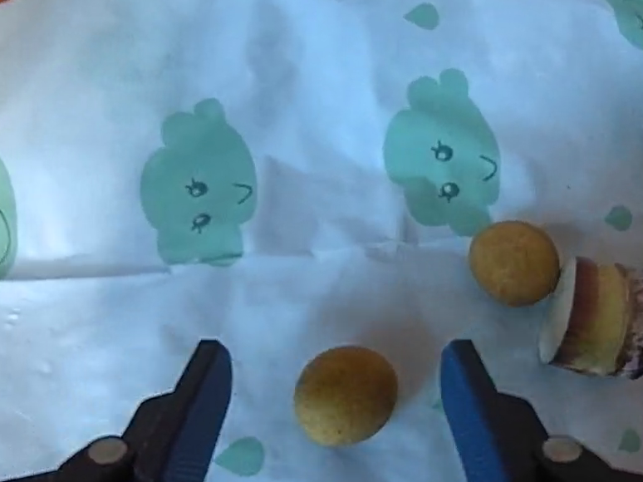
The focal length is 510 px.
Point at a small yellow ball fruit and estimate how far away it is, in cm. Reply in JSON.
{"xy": [345, 394], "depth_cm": 11.9}
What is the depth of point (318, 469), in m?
0.123
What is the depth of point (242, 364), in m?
0.144
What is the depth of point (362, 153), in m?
0.189
